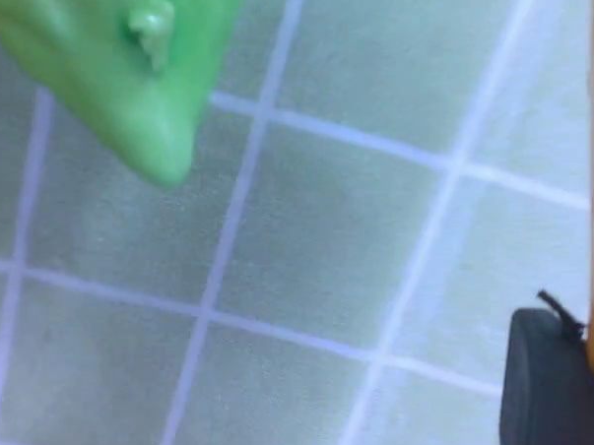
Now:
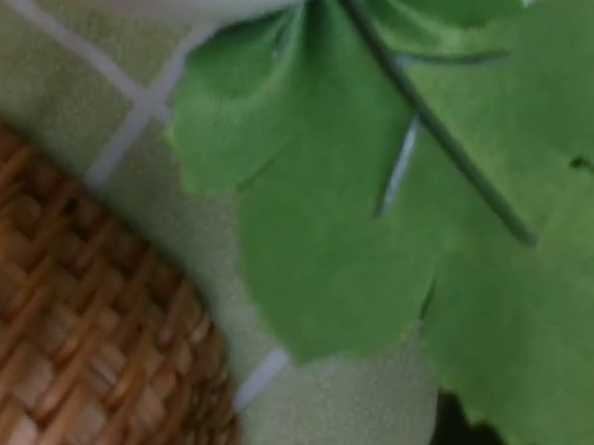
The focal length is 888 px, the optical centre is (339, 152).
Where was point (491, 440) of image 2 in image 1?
on the gripper
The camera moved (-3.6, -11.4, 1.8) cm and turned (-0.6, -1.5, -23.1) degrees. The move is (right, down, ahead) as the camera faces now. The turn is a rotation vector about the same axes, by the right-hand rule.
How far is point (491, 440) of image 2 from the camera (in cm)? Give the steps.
In image 1: it moves with the camera, so can't triangulate
Depth ≈ 8.6 cm
